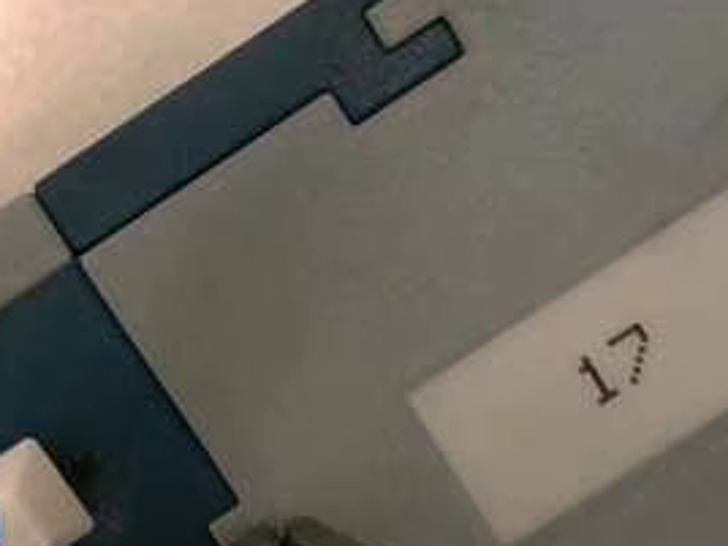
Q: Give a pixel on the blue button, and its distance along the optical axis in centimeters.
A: no blue button in view
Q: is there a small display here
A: yes
